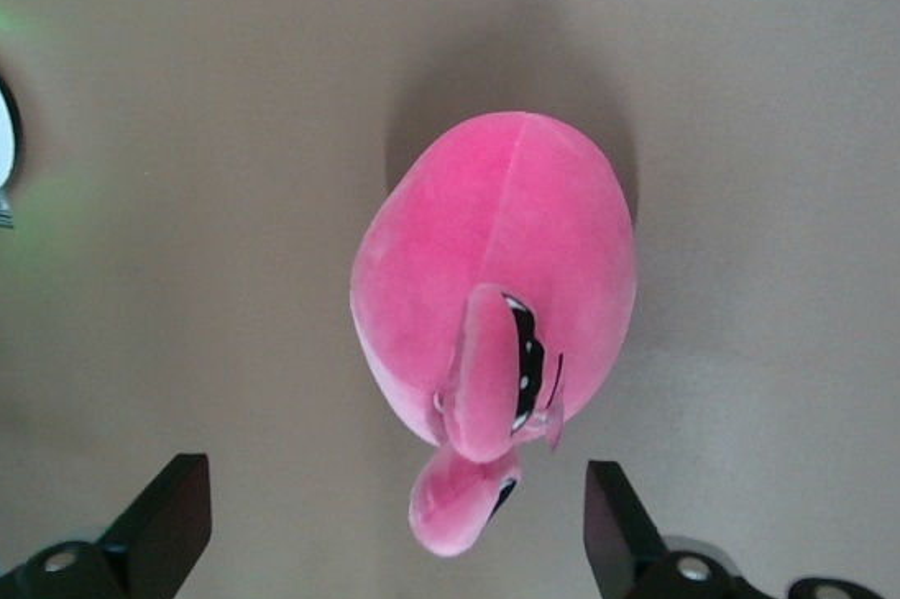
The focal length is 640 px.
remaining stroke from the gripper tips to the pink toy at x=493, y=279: 10.1 cm
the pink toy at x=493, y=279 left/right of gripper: Right
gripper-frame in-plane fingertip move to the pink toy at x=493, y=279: Right 3.3 cm, up 4.5 cm
